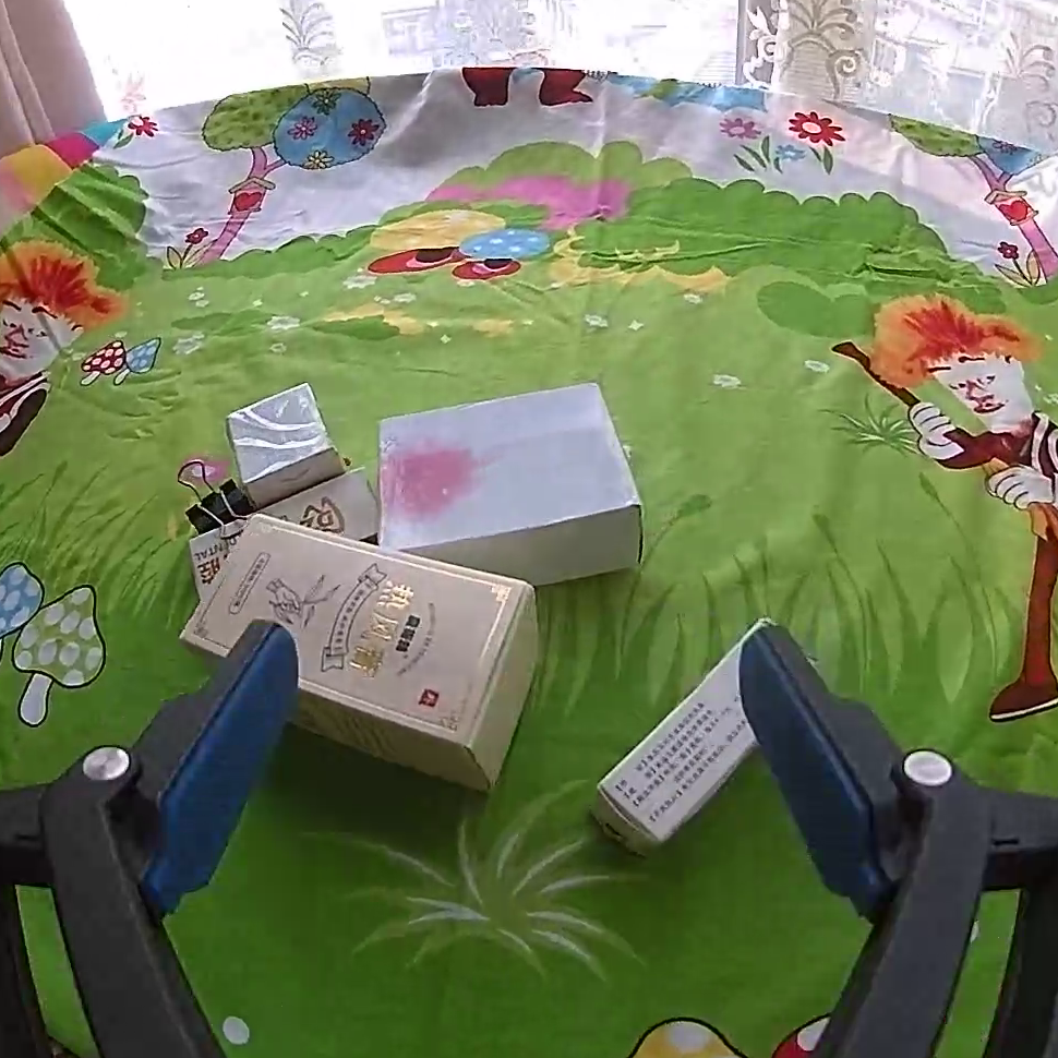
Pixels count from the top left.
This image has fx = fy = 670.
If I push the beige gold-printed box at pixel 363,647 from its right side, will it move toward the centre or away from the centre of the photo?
away from the centre
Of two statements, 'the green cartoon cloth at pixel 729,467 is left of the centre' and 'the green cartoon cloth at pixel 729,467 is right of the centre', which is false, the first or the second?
the first
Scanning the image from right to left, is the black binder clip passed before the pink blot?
no
